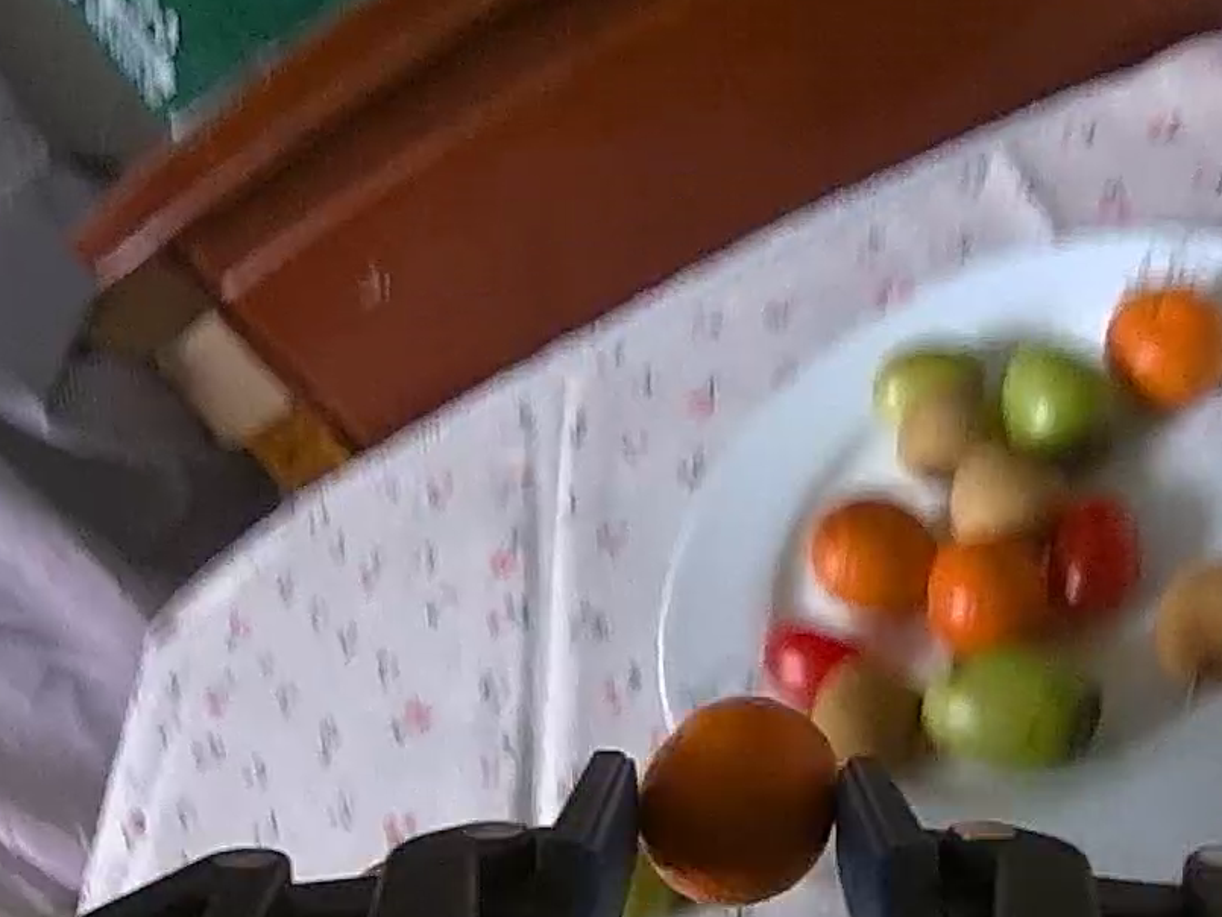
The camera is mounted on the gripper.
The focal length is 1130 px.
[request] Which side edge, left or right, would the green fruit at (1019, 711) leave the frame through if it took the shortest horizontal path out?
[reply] right
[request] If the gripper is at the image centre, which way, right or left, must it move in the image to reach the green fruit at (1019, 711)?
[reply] right
